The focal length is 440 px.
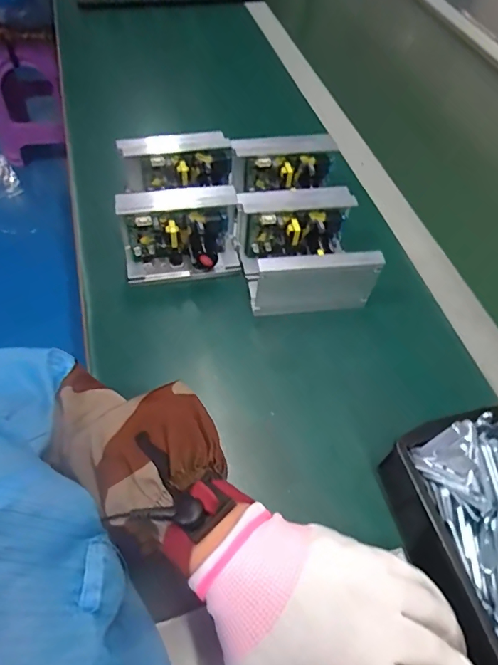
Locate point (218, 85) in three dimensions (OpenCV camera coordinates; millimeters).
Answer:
(-84, -672, 1194)

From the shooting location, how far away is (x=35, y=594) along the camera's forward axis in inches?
8.41

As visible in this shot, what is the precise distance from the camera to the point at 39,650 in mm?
202

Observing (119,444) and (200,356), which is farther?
(200,356)

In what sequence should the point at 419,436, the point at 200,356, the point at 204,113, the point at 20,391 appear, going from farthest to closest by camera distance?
the point at 204,113
the point at 200,356
the point at 419,436
the point at 20,391

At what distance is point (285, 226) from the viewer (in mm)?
487

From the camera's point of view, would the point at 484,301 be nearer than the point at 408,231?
No

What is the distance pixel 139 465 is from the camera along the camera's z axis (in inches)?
10.06

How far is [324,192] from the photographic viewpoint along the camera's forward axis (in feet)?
1.646

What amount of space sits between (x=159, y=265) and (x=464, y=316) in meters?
0.366

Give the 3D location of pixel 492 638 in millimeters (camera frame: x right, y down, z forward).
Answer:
(161, 202, 290)

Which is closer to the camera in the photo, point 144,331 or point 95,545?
point 95,545

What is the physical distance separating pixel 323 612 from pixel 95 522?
0.132 m

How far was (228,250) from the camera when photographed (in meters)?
0.527

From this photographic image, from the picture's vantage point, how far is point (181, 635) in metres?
0.303

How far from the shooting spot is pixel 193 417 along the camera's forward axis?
0.292m

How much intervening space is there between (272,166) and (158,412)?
0.375m

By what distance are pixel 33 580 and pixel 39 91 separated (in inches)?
84.56

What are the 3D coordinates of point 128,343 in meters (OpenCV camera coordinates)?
(-0.158, 0.014, 0.572)

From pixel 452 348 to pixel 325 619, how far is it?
0.340m

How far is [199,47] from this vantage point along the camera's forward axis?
1.035 metres

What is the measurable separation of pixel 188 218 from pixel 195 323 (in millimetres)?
133

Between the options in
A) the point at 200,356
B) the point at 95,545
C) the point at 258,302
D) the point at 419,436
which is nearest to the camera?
the point at 95,545
